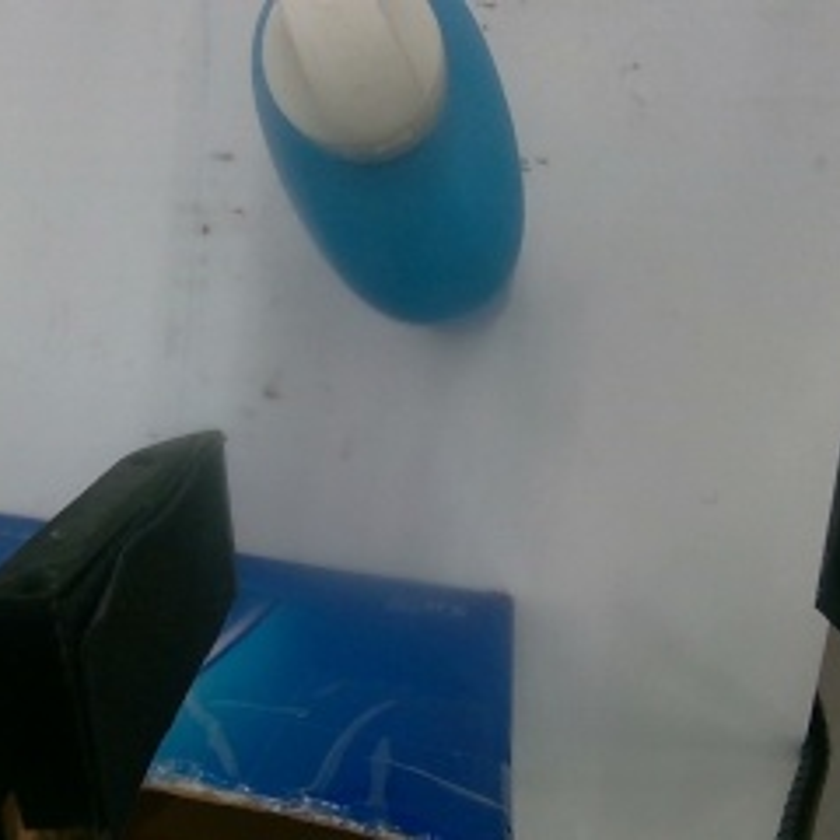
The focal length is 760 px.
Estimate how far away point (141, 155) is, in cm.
32.7
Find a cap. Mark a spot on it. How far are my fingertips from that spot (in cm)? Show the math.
Where the fingertips would meet: at (521, 464), depth ≈ 11.2 cm
Cap: at (351, 64), depth ≈ 13.1 cm
Ahead = object depth − fingertip depth = 13.1 − 11.2 = 1.9 cm
Right of the fingertips ≈ -2.8 cm
Down from the fingertips ≈ -6.8 cm
Total distance = √(ahead² + right² + down²) = √(1.9² + (-2.8)² + (-6.8)²) = 7.6 cm
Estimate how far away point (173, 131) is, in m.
0.325
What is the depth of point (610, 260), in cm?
31.9
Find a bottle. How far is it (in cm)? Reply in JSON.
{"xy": [400, 166], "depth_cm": 14.7}
